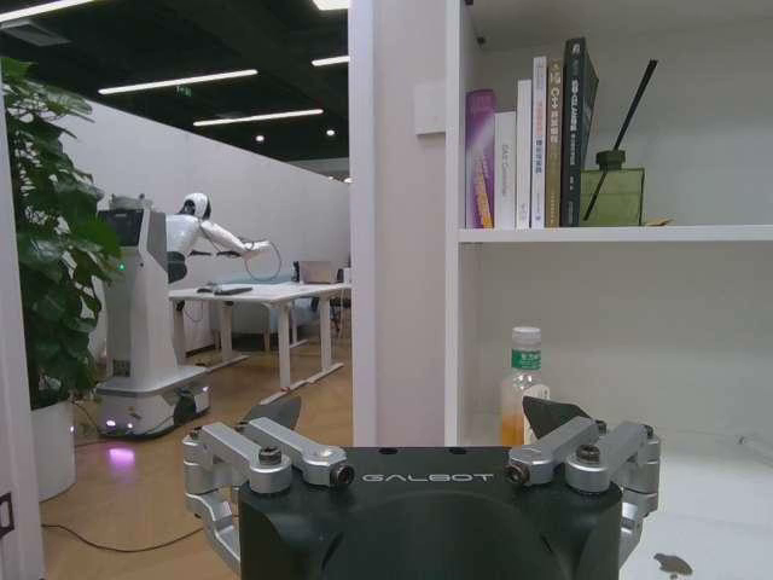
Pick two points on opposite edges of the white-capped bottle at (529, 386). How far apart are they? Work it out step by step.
True size ~ 6.2 cm
Endpoints: (501, 386), (546, 386)
Size in the image = 546 - 501 = 45 px
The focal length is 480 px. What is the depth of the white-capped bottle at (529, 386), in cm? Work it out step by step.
Distance = focal length * true size / size in the image = 480 * 6.2 / 45 = 66.1 cm
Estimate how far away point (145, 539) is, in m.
1.72
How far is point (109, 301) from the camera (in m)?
2.56
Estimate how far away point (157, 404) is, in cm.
258.3
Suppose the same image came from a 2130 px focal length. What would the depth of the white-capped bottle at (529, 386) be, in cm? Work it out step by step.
Distance = focal length * true size / size in the image = 2130 * 6.2 / 45 = 293.5 cm
